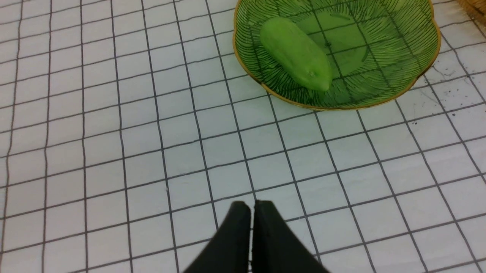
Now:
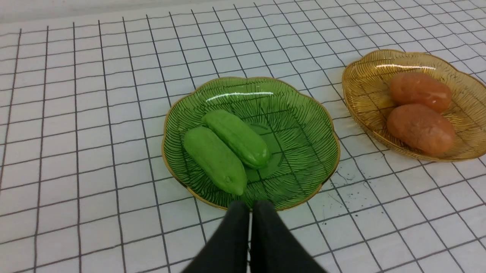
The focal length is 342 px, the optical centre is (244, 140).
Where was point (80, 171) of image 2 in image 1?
[154, 70]
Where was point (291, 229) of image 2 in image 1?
[375, 129]
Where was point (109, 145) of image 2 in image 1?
[179, 43]
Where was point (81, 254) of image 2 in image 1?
[163, 147]
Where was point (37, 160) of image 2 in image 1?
[112, 59]
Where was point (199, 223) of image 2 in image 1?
[275, 122]
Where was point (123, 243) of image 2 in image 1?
[201, 139]
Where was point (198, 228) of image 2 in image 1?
[274, 126]
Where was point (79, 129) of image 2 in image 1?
[148, 27]
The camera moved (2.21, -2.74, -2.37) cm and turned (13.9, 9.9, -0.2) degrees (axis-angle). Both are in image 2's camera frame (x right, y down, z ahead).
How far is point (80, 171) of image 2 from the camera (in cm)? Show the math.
Match in image 1: (154, 70)
Lens distortion: small
Without the rotation = (154, 70) rotated by (-13.9, -9.9, 0.2) degrees = (90, 152)
Shift in y = 152 - 171 = -19 px
Pixels from centre = 152 - 140 = 12 px
Depth = (focal length * move down - pixels from centre * move ahead) / shift = (342 * (-2.74) - 12 * (-2.37)) / (-19) = (-937.08 - (-28.44)) / (-19) = -908.64 / (-19) = 47.8 cm
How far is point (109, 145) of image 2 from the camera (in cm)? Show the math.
Match in image 1: (179, 43)
Lens distortion: small
Without the rotation = (179, 43) rotated by (-13.9, -9.9, 0.2) degrees = (119, 126)
Shift in y = 126 - 145 = -19 px
Pixels from centre = 126 - 140 = -14 px
Depth = (focal length * move down - pixels from centre * move ahead) / shift = (342 * (-2.74) - (-14) * (-2.37)) / (-19) = (-937.08 - 33.18) / (-19) = -970.26 / (-19) = 51.1 cm
